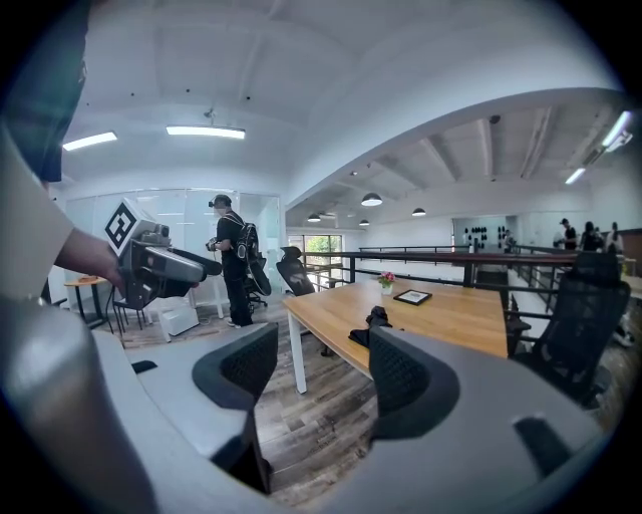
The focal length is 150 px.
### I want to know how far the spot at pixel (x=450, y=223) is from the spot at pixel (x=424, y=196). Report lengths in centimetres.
Roughly 148.2 cm.

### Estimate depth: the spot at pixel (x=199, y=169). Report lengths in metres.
Roughly 2.360 m.

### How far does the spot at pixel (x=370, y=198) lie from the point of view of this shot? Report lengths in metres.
Roughly 3.381 m.

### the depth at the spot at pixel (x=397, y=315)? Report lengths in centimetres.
Roughly 61.1 cm.

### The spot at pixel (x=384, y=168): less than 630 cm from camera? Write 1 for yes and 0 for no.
1

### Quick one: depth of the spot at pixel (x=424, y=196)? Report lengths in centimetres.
Roughly 523.0 cm.

